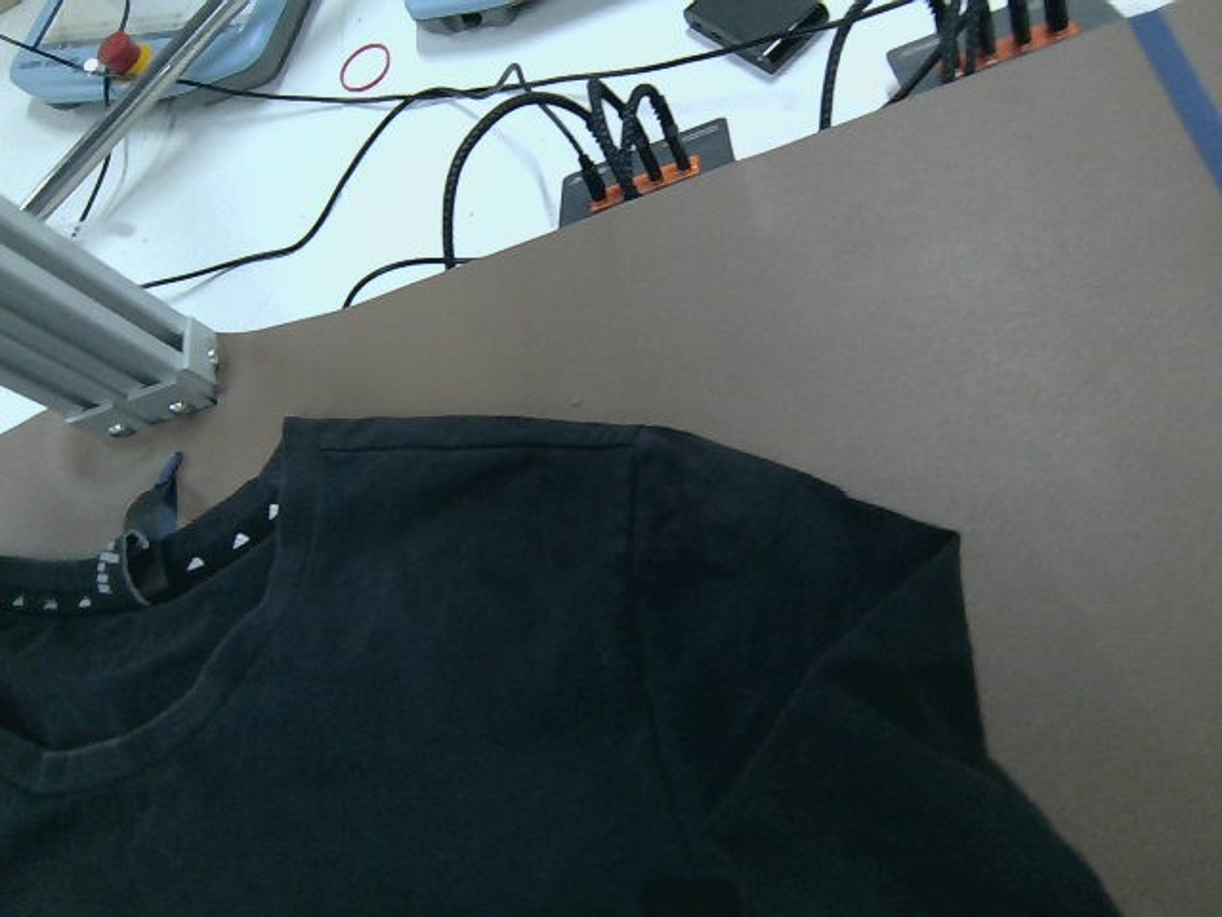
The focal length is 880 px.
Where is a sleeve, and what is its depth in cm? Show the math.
Location: (829, 768)
Opposite edges: (663, 767), (967, 638)
Size in the image = √((967 − 663)² + (767 − 638)²) = 330 px
True size ≈ 9.1 cm
Depth = focal length × true size ÷ size in the image = 880 × 9.1 ÷ 330 = 24.3 cm
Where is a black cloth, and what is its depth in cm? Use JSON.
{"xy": [468, 663], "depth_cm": 28.6}
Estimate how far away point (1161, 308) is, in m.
0.257
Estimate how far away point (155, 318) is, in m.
0.346
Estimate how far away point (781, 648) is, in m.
0.252
